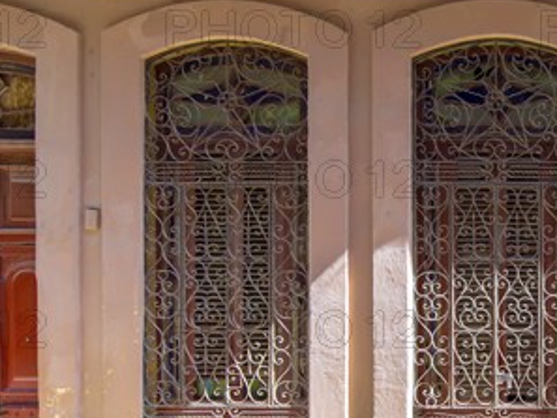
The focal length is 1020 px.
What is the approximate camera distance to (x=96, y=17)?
714cm

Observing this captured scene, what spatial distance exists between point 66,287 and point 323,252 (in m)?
1.77

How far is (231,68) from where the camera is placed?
23.3 feet

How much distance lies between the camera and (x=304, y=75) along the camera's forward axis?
7.03 metres

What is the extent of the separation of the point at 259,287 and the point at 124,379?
1.10 meters

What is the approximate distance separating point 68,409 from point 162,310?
92cm

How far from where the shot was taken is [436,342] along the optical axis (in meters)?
6.85

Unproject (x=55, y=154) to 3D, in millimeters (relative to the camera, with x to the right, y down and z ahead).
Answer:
(-1518, -369, 7071)

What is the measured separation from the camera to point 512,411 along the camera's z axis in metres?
6.75

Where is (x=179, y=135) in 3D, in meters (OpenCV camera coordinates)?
(-0.68, -0.50, 7.10)

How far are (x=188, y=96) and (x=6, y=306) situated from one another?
6.55 feet

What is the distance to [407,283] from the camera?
678cm

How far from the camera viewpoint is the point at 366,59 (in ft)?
22.6

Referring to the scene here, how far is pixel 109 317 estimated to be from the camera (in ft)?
22.9

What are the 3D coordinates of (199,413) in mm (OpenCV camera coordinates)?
(-541, 1409, 7023)

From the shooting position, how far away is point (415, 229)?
6.87 m

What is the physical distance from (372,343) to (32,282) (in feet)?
8.11

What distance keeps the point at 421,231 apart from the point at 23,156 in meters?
2.86
